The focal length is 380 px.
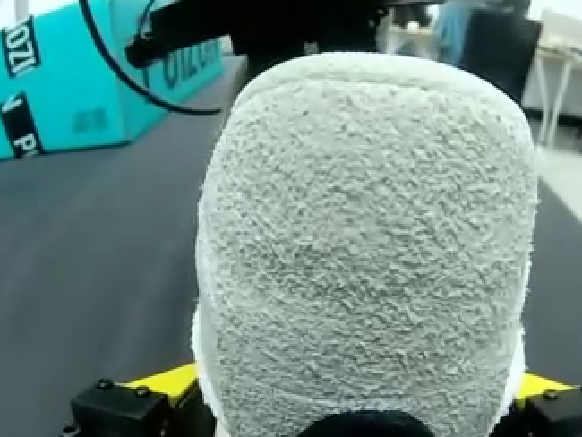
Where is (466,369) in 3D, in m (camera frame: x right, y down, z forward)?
(0.031, 0.027, 0.058)

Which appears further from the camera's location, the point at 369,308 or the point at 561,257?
the point at 561,257

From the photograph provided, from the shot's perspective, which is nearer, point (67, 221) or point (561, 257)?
point (561, 257)

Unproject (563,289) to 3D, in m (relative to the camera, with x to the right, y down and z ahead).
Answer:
(0.145, 0.039, 0.163)

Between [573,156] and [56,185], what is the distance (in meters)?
3.096

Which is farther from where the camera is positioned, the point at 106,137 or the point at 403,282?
the point at 106,137

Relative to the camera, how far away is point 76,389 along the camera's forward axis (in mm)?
129

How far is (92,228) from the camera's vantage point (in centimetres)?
23.5

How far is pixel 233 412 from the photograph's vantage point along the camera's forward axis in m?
0.068

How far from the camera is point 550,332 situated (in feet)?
0.462

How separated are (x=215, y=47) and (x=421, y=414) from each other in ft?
2.241

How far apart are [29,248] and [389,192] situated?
25.9 centimetres

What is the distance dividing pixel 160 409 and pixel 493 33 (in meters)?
2.119

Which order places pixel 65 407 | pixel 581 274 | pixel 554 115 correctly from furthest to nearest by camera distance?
1. pixel 554 115
2. pixel 581 274
3. pixel 65 407

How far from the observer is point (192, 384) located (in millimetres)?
94

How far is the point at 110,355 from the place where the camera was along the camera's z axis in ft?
0.479

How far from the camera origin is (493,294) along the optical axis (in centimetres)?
5.7

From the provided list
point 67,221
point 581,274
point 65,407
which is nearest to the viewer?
point 65,407

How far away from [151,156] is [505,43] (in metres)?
1.976

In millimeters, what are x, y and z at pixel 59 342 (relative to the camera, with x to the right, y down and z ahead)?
(-113, 58, 151)

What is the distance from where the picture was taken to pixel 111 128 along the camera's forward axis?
354 millimetres

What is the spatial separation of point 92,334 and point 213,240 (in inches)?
5.22

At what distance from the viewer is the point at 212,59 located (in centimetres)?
61.1
